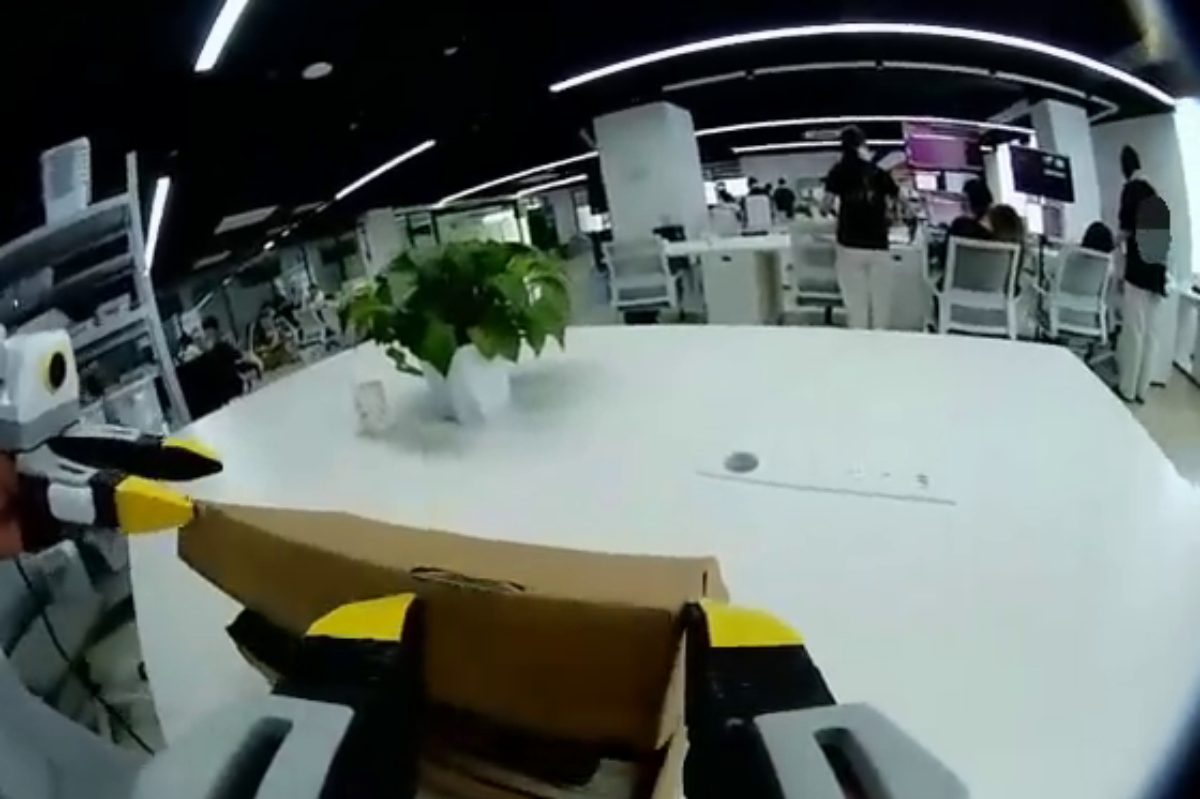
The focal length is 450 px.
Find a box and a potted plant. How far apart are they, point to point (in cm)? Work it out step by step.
Box: pixel (553, 643), depth ≈ 9.7 cm
Potted plant: pixel (453, 311), depth ≈ 65.1 cm
Offset across the image ≈ 23.1 cm
Depth offset = 65.1 - 9.7 = 55.4 cm
Total distance = √(offset across the image² + depth offset²) = √(23.1² + 55.4²) = 60.0 cm
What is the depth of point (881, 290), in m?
2.131
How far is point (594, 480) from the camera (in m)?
0.505
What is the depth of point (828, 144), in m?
4.714
